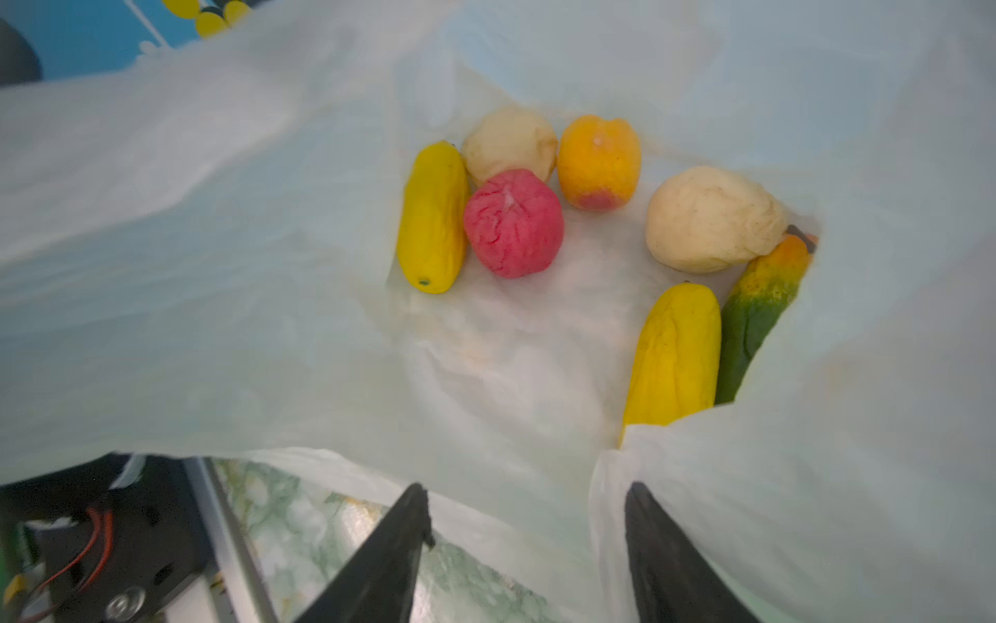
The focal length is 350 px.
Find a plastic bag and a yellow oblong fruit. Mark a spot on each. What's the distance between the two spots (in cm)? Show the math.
Plastic bag: at (496, 396), depth: about 23.5 cm
Yellow oblong fruit: at (437, 189), depth: about 25.2 cm
Difference across the image: about 14.4 cm
Depth difference = 25.2 - 23.5 = 1.7 cm
Straight-line distance = sqrt(difference across the image^2 + depth difference^2) = sqrt(14.4^2 + 1.7^2) = 14.5 cm
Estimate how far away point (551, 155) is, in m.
0.275
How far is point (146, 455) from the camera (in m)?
0.220
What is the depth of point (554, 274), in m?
0.275
